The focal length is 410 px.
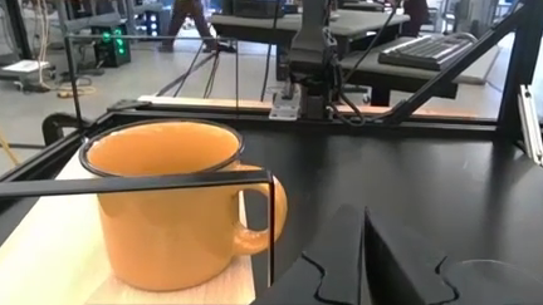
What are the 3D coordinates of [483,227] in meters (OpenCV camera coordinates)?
(0.239, 0.085, 0.431)

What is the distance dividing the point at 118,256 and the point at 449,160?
0.487m

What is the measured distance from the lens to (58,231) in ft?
1.213

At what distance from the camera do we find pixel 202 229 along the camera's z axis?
0.279 meters

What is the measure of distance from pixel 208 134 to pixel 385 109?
0.539 m

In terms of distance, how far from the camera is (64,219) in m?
0.388

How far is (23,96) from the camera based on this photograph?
11.254ft

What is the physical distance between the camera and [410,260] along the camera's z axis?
2.74 inches

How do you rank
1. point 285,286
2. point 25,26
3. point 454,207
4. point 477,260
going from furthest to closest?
point 25,26 > point 454,207 > point 477,260 > point 285,286

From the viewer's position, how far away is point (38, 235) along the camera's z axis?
1.200 feet

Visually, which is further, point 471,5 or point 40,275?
point 471,5

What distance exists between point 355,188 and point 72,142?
41.7cm

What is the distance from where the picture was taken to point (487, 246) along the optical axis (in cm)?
40.0

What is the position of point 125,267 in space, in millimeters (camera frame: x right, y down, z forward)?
(-98, 79, 292)

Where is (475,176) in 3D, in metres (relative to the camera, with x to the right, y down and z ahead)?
(0.290, 0.034, 0.546)

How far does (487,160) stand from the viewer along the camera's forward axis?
1.948ft

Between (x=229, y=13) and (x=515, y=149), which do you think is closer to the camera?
(x=515, y=149)

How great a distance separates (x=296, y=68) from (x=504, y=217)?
1.355 feet

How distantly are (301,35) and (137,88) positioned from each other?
2962 millimetres

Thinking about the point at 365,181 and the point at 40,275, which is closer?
the point at 40,275

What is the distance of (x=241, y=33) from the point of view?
1.099m

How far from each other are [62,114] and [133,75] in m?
3.273

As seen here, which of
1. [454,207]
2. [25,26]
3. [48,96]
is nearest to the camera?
[454,207]
